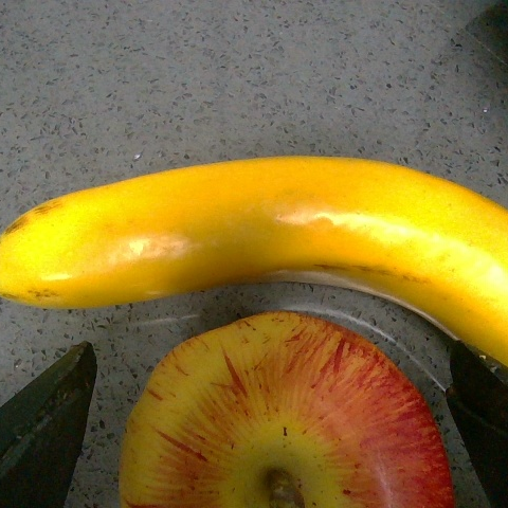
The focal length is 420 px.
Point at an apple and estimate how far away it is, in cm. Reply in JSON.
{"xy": [286, 424], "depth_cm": 7.4}
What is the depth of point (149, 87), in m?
0.178
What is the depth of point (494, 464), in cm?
8.2
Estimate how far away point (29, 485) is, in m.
0.072
